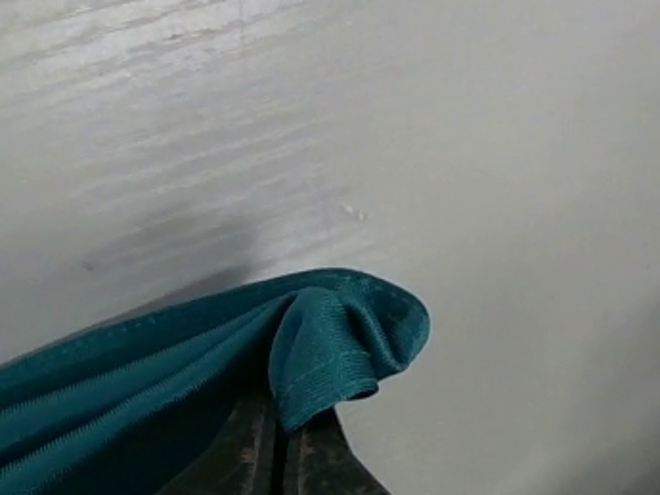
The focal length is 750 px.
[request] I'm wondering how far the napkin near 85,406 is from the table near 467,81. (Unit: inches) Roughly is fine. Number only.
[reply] 5
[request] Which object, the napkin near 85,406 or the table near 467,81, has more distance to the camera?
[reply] table
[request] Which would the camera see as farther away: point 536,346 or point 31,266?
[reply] point 536,346
